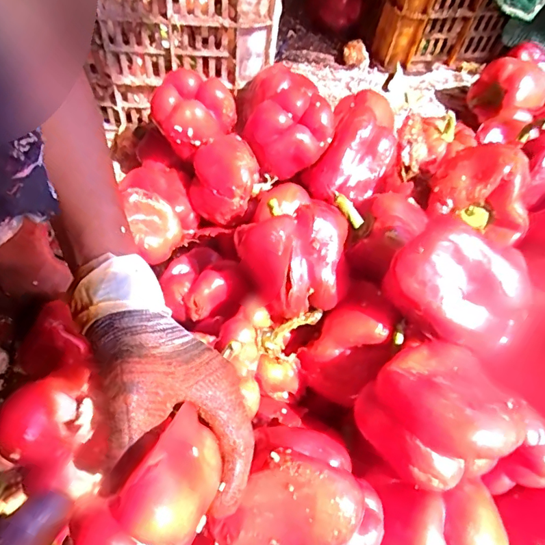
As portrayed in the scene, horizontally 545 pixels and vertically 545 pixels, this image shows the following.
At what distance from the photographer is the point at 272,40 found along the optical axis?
617 millimetres

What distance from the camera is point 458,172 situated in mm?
470

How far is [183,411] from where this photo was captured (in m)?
0.238

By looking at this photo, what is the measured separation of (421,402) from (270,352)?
0.140 metres

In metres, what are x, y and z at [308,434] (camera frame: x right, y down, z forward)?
(0.027, 0.122, 0.329)

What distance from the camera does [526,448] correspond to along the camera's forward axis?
343 mm

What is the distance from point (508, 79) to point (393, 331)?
1.918 ft

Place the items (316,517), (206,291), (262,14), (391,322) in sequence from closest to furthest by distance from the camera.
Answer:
(316,517) → (391,322) → (206,291) → (262,14)

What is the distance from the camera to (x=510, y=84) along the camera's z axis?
2.555ft

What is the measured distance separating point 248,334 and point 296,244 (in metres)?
0.089

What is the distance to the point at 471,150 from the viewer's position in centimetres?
48.6

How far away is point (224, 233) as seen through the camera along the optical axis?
52.8cm

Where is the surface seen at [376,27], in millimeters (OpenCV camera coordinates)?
(177, -418, 863)

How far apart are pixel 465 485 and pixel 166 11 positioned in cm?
59.0

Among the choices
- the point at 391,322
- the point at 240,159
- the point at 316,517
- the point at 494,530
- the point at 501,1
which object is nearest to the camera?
the point at 316,517

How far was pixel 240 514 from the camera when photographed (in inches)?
11.07

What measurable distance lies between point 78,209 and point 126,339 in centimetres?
9.7

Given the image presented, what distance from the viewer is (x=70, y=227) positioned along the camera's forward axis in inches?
11.02

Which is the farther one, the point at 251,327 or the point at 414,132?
the point at 414,132

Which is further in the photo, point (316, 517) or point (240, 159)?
point (240, 159)

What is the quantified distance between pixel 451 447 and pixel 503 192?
10.43 inches

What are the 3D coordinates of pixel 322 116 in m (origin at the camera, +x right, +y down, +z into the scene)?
(0.054, -0.170, 0.538)

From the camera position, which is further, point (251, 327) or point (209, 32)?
point (209, 32)
